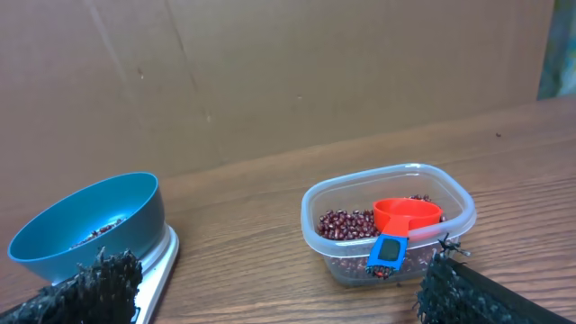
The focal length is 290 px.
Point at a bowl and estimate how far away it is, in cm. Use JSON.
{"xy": [348, 192], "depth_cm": 34.7}
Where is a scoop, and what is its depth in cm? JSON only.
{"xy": [387, 256], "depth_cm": 20.8}
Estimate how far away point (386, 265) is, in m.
0.200
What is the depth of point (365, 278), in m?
0.280
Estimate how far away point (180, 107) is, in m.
0.593
